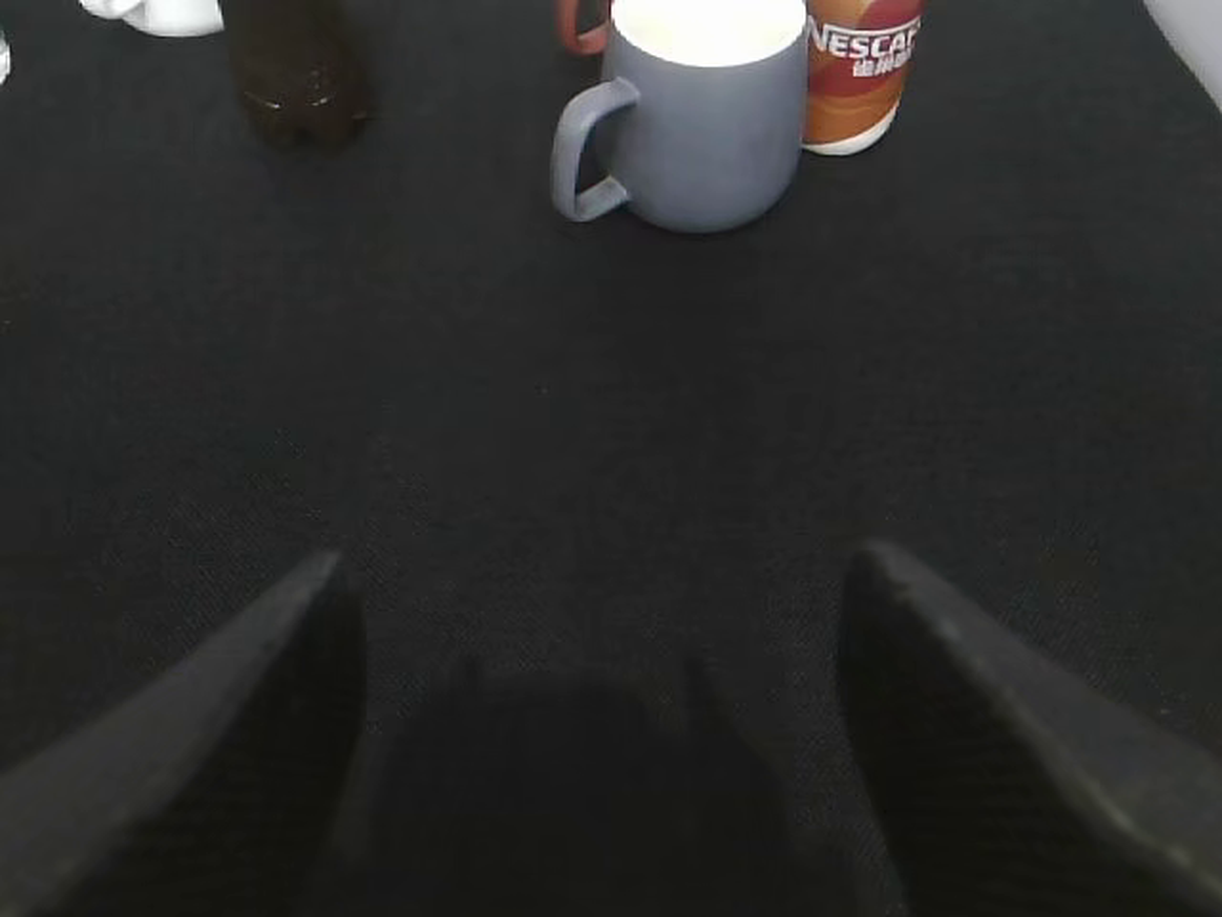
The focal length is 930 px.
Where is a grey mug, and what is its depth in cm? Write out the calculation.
Position in the image: (697, 115)
Edge pixels: (562, 116), (802, 116)
Span in pixels = 802 - 562 = 240 px
Physical span ≈ 9.1 cm
Distance from the camera = focal length * physical span / span in pixels = 930 * 9.1 / 240 = 35.3 cm
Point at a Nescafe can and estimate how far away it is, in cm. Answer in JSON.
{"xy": [860, 79], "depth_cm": 36.5}
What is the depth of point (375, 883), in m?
0.237
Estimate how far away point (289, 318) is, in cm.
34.7
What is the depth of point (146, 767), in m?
0.071
